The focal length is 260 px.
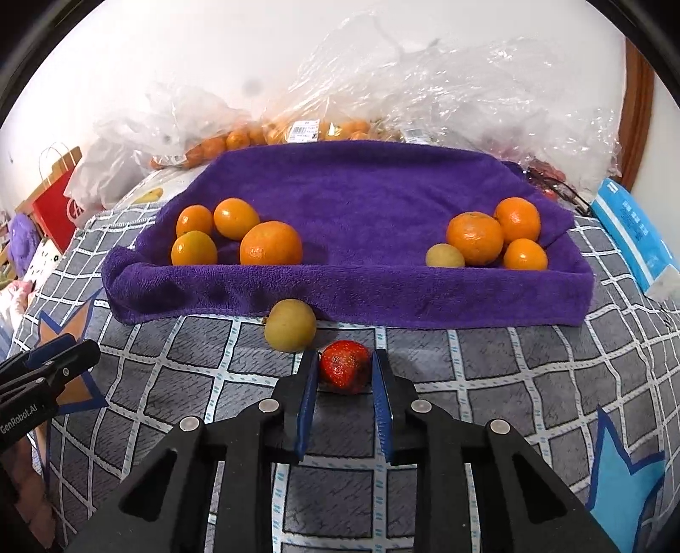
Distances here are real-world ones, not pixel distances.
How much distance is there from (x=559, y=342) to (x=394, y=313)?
4.62 inches

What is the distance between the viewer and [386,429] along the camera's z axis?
7.4 centimetres

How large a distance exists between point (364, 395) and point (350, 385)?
0.54 inches

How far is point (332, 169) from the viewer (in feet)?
0.871

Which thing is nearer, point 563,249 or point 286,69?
point 563,249

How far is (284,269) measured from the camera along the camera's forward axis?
125mm

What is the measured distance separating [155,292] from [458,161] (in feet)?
1.027

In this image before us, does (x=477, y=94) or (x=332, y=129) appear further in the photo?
(x=332, y=129)

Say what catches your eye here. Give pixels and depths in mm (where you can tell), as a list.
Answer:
- checked blanket (467, 362): 127 mm
- yellow-green round fruit (290, 324): 124 mm
- small yellow fruit (445, 257): 149 mm
- purple towel (361, 199): 228 mm
- blue packet (633, 229)
- red strawberry (344, 371): 108 mm

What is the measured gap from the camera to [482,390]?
0.115 m

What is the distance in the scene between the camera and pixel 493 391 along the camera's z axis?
11.4 cm

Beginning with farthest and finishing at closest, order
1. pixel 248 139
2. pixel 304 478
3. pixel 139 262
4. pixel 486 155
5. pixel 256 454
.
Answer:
pixel 248 139, pixel 486 155, pixel 139 262, pixel 304 478, pixel 256 454

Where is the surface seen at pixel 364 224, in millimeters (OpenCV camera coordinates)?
(15, -51, 201)

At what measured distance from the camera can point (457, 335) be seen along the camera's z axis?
0.454 feet

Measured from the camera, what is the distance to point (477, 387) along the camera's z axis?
4.60 inches

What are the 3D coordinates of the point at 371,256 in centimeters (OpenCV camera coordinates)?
(1.8, -2.3, 17.6)

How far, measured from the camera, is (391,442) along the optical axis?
0.067m

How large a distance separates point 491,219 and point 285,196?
0.591ft
